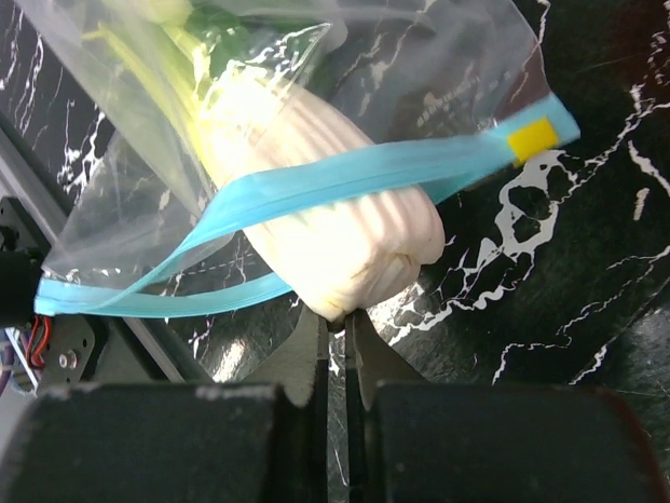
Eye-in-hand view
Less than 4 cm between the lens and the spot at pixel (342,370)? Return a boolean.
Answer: False
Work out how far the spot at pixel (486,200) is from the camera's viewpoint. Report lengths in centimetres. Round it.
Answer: 17 cm or so.
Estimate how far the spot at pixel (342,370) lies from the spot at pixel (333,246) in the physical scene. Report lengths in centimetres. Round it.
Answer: The distance is about 5 cm.
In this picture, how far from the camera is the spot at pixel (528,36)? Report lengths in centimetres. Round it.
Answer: 16 cm, roughly.
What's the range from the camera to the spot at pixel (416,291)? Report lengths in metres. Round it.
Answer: Depth: 0.19 m.
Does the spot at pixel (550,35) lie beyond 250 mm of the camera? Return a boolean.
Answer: False
